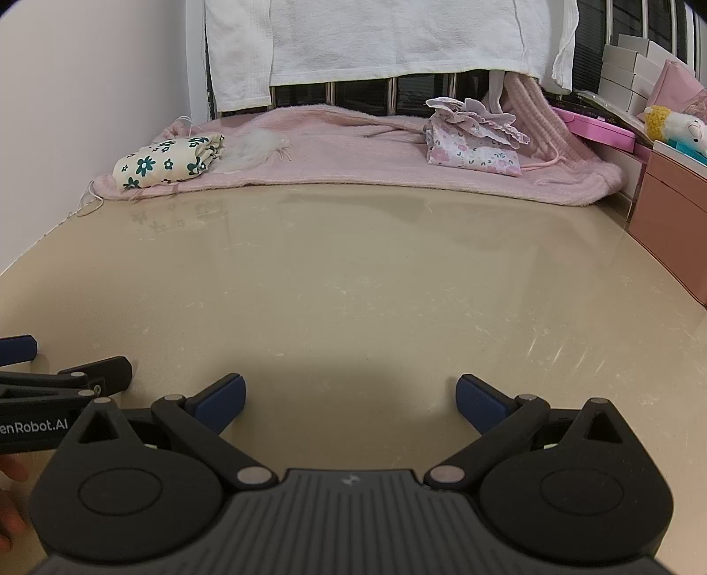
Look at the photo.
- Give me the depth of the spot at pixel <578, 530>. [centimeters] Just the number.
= 3.4
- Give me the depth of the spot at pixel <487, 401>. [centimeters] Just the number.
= 10.8
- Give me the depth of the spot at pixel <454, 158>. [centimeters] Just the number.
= 45.1
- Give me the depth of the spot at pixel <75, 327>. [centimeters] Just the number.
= 19.2
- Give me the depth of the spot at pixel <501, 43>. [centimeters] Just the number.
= 41.3
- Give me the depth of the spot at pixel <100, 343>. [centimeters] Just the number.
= 18.1
